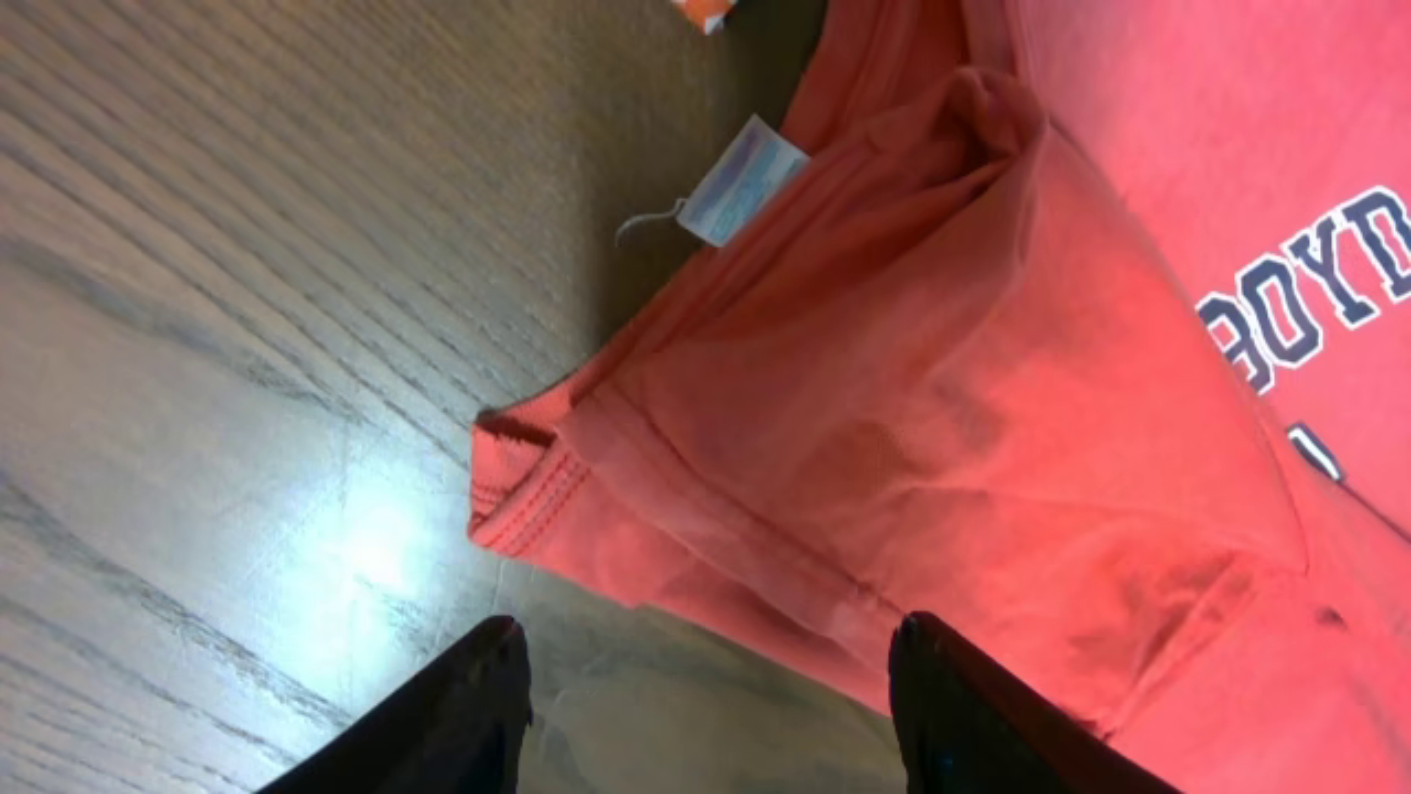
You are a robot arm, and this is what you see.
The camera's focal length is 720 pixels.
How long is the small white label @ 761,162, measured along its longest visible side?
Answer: 33 mm
